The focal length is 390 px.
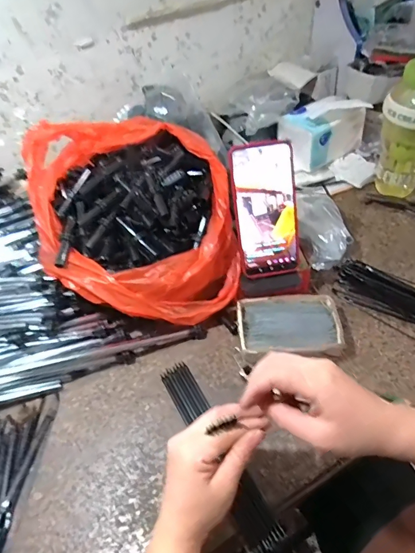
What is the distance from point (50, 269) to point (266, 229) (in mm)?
281

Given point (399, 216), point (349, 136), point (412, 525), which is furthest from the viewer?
point (349, 136)

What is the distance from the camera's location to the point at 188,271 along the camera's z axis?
483 mm

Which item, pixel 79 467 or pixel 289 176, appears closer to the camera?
pixel 79 467

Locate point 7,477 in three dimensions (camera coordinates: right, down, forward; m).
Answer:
(-0.219, 0.221, 0.423)

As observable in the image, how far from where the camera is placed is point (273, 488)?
1.294 ft

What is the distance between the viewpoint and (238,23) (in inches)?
29.82

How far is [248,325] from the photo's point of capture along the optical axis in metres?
0.51

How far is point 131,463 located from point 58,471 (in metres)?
0.08

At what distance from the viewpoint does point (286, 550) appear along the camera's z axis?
962 millimetres

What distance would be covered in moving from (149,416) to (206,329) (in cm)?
14.0

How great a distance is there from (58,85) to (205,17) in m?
0.28

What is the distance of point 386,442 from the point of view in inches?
10.89

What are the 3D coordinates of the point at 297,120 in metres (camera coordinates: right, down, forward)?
(0.162, -0.276, 0.707)

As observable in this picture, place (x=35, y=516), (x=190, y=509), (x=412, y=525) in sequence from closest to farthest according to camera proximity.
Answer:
(x=190, y=509), (x=35, y=516), (x=412, y=525)

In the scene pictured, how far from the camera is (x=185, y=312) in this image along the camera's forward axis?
1.686 feet

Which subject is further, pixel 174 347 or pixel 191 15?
pixel 191 15

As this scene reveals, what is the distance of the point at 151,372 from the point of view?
1.652 feet

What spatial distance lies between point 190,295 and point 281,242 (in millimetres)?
138

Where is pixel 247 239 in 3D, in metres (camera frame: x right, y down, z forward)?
(0.054, -0.047, 0.509)

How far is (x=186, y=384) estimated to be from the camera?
48.8 centimetres

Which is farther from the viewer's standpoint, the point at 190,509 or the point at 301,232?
the point at 301,232

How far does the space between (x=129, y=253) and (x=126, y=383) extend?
17.0 cm
